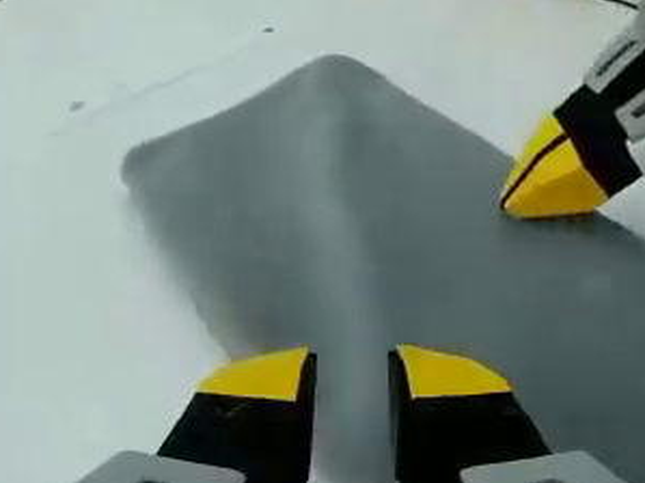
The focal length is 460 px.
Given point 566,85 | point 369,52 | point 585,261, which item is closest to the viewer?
point 585,261

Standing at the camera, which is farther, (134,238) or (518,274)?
(134,238)

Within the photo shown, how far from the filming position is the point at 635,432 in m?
0.148

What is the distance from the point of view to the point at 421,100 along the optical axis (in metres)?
0.328

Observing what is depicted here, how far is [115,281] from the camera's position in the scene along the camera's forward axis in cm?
22.8

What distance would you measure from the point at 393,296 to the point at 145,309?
0.400 feet

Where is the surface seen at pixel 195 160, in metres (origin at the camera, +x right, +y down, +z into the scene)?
(-0.084, -0.050, 0.289)

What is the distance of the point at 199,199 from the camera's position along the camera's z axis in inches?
10.48

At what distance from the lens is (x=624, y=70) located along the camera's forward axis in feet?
0.559

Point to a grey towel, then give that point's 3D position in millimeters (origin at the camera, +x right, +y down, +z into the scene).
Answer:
[430,244], at (56, 2, 235)

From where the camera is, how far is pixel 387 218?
249 mm

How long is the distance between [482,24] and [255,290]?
0.377m

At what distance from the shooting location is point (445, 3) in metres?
0.465

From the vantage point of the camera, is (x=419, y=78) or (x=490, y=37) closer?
(x=419, y=78)

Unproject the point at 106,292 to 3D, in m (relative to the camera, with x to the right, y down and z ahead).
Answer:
(-0.113, 0.031, 0.224)

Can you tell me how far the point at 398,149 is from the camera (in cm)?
28.0

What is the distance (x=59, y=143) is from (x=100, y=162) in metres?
0.058

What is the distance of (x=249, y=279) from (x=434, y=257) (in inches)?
3.69
